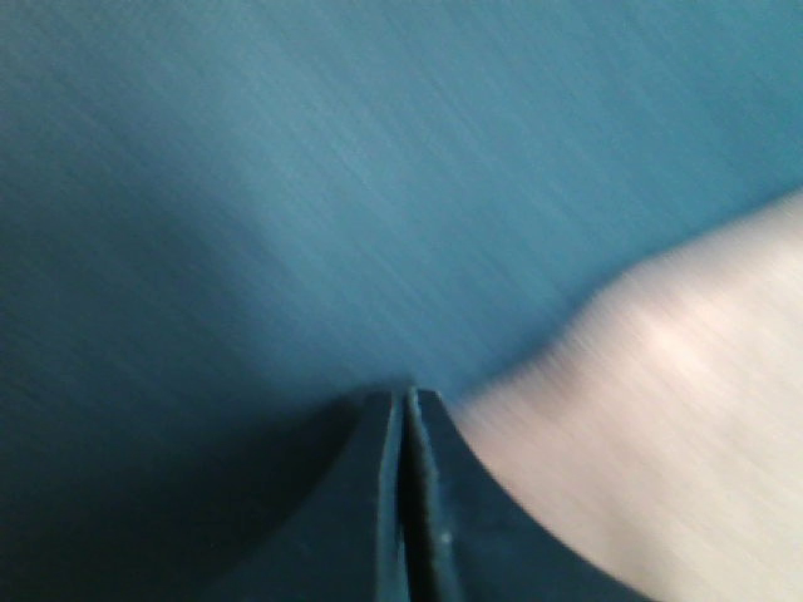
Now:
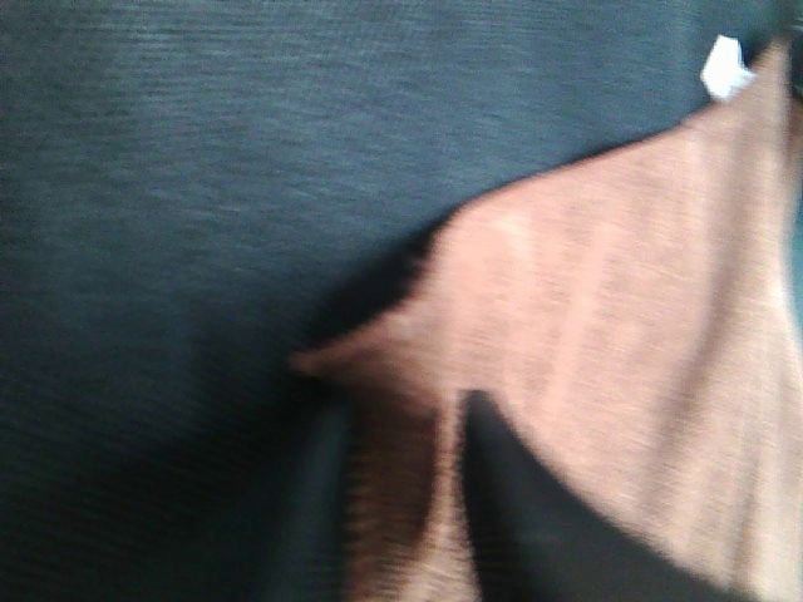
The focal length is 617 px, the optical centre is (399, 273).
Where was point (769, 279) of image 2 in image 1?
out of view
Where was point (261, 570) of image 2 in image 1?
on the gripper
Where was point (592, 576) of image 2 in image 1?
on the gripper
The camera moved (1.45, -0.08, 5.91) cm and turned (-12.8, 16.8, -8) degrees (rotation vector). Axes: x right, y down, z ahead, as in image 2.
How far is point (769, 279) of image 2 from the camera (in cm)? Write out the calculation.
Same point in image 1: out of view, so can't triangulate
Estimated depth ≈ 23.3 cm
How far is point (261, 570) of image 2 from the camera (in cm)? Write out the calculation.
Same point in image 1: it moves with the camera, so can't triangulate
Estimated depth ≈ 6.3 cm
